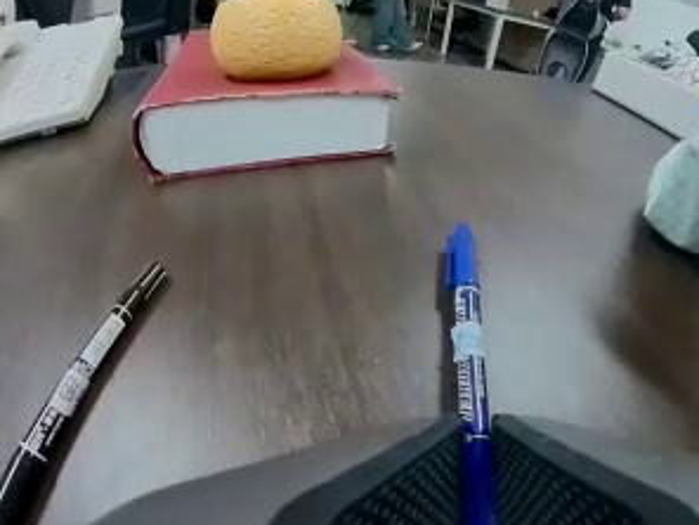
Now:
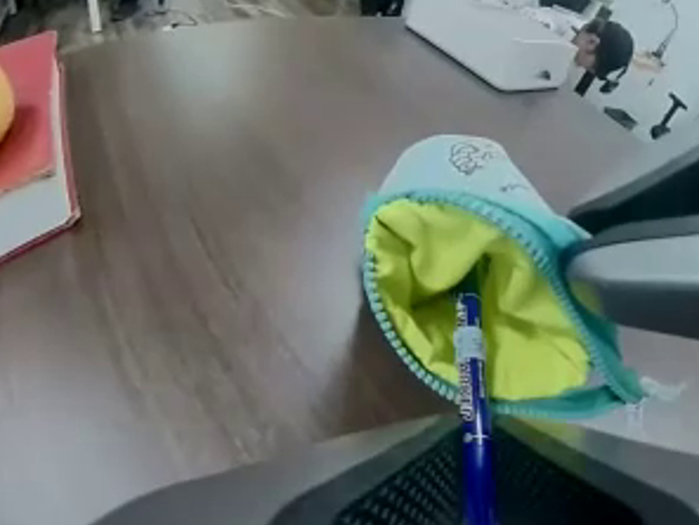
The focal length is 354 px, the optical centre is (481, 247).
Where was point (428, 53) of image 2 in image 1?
[616, 110]
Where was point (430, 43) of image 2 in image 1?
[617, 103]
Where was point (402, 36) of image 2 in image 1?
[591, 97]
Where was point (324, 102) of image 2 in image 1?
[560, 127]
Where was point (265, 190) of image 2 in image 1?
[547, 169]
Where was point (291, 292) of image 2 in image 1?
[598, 235]
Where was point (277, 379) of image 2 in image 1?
[610, 289]
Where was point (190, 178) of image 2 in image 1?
[481, 150]
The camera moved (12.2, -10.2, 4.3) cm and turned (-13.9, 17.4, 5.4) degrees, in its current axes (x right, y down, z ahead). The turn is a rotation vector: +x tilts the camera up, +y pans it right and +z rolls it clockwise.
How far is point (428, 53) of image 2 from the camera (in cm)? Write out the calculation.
Match in image 1: (616, 110)
Lens distortion: too large to triangulate
Depth ≈ 54.7 cm
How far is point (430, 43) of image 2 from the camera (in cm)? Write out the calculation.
Match in image 1: (617, 103)
Lens distortion: too large to triangulate
Depth ≈ 57.5 cm
